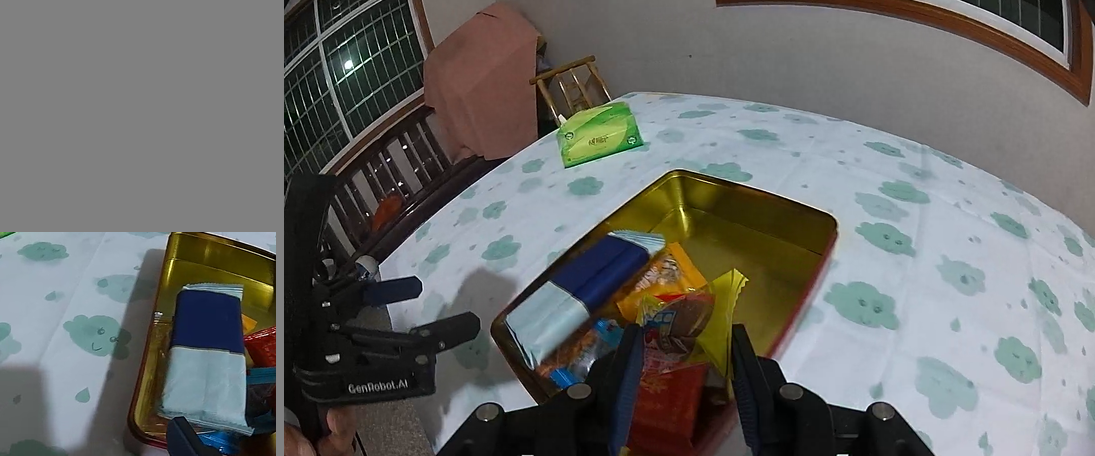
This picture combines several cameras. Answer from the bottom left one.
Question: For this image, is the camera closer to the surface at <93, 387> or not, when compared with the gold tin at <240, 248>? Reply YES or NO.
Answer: YES.

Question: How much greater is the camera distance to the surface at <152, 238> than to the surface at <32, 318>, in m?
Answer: Approx. 0.10 meters.

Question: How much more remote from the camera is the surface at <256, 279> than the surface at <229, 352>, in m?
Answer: Approx. 0.14 meters.

